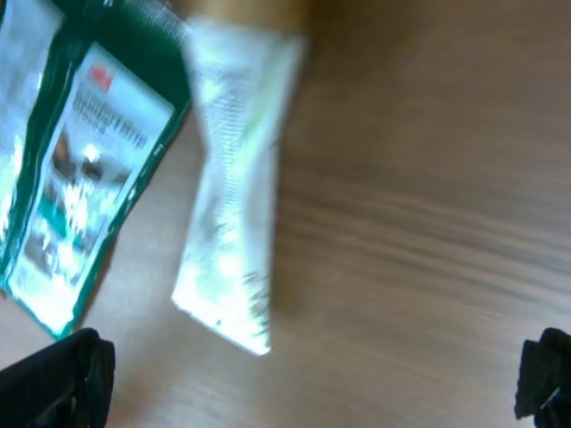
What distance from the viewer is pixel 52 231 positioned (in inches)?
11.31

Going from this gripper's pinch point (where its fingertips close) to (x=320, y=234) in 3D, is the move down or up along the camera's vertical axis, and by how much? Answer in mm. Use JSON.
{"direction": "up", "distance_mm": 23}

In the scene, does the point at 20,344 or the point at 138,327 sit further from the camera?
the point at 20,344

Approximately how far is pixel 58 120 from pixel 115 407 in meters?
0.275

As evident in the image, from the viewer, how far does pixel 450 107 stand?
0.557 feet

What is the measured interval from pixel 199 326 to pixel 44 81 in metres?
0.191

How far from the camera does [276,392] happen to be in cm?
27.7

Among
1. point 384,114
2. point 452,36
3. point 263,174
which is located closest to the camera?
point 452,36

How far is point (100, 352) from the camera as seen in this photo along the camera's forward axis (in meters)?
0.089

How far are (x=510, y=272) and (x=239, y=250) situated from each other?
14.0cm

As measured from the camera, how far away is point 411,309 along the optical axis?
8.32 inches

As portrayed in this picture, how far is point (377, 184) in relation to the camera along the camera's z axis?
19.5 centimetres

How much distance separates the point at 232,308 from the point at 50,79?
0.595ft

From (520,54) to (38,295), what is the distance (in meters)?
0.375

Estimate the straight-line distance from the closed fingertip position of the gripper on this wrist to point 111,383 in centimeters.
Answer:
4.5

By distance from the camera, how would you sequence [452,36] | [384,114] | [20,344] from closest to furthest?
[452,36] → [384,114] → [20,344]

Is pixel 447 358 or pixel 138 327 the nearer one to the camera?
pixel 447 358

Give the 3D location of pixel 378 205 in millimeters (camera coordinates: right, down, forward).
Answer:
(48, -5, 198)

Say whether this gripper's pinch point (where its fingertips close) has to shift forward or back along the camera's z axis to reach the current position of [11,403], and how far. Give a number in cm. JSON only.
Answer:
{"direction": "back", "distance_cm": 3.2}

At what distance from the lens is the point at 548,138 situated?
0.159 m

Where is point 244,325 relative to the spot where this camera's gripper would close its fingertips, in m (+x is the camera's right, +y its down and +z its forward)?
(-0.028, 0.036, 0.150)

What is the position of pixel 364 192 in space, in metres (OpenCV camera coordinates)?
(0.041, -0.011, 0.199)

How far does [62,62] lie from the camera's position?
9.18 inches

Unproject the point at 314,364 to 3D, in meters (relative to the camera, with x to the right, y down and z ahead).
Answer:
(0.019, 0.099, 0.253)

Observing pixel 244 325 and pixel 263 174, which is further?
pixel 244 325

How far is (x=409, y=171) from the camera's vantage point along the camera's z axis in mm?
186

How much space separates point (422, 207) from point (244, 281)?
0.109 metres
